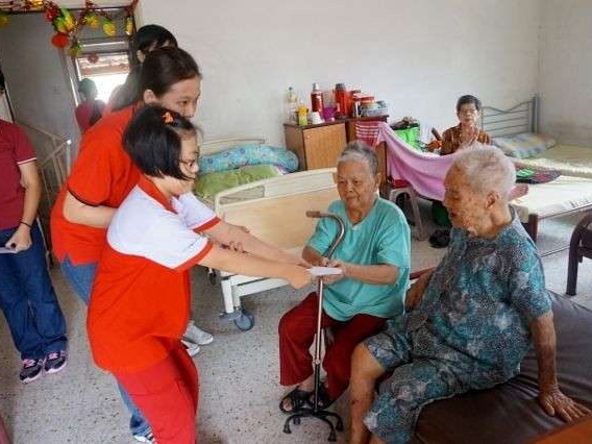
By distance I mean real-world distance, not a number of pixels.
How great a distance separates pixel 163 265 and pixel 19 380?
1.77 m

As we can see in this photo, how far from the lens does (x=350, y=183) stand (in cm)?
174

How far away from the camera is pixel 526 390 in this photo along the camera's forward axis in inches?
53.4

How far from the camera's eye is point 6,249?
7.18 feet

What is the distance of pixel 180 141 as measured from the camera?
1199 mm

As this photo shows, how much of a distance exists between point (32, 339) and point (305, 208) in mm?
1666

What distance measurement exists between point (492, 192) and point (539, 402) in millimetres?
617

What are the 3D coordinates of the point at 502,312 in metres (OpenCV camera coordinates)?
(0.62, 0.27, 1.34)

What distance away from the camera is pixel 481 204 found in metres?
1.35

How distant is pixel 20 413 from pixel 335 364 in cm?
158

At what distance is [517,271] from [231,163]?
2.72 meters

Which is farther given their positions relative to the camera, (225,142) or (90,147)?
(225,142)

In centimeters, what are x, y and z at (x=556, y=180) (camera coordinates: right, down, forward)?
(198, -31, 341)

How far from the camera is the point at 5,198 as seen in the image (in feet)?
7.24

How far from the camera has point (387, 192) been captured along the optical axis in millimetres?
4123

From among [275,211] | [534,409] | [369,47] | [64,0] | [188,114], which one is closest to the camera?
[534,409]

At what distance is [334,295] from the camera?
181 cm

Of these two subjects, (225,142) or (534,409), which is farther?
(225,142)

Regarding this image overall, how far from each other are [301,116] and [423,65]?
1596 mm

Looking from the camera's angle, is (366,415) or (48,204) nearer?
(366,415)

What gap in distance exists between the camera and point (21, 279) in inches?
93.2

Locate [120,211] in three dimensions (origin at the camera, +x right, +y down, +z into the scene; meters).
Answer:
(-0.49, -0.03, 1.25)

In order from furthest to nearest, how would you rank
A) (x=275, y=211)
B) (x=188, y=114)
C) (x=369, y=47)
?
1. (x=369, y=47)
2. (x=275, y=211)
3. (x=188, y=114)
